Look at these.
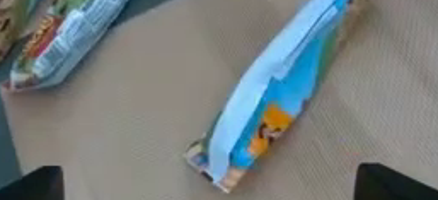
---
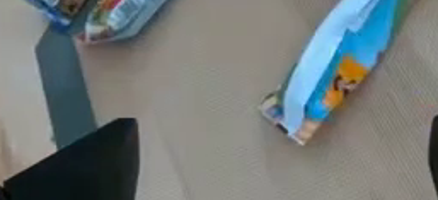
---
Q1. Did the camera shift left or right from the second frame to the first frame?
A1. right

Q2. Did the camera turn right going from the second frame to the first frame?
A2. yes

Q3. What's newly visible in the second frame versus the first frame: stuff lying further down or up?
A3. down

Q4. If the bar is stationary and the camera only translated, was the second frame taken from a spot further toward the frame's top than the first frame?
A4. no

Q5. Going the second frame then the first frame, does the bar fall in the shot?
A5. yes

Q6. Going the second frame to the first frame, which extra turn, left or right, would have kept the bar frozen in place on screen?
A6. left

